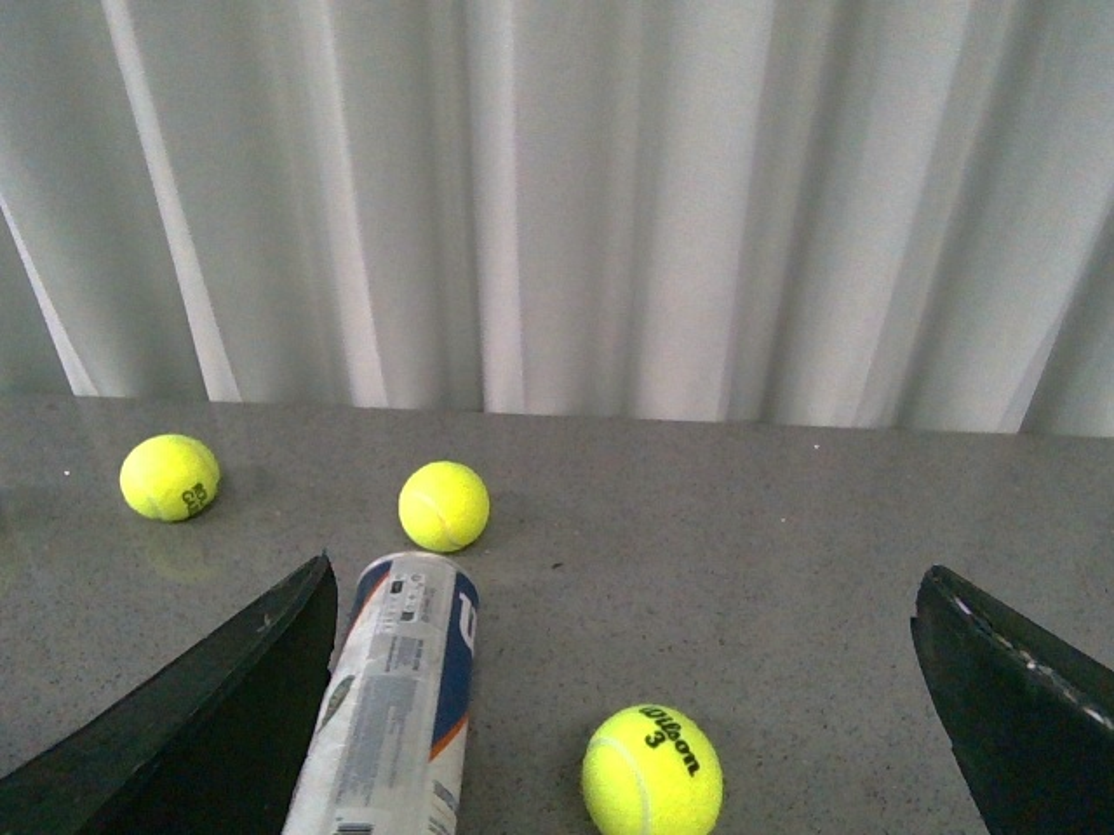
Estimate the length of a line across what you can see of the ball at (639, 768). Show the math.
Real size ≈ 6.6 cm
Opposite edges: (582, 768), (721, 768)
Size in the image = 721 - 582 = 139 px
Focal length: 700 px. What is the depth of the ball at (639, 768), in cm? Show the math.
Depth = focal length · real size / size in the image = 700 · 6.6 / 139 = 33.2 cm
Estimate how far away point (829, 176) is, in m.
0.613
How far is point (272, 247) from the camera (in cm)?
64.8
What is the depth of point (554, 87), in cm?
55.6
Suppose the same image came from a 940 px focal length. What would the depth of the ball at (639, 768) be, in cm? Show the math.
Depth = focal length · real size / size in the image = 940 · 6.6 / 139 = 44.6 cm
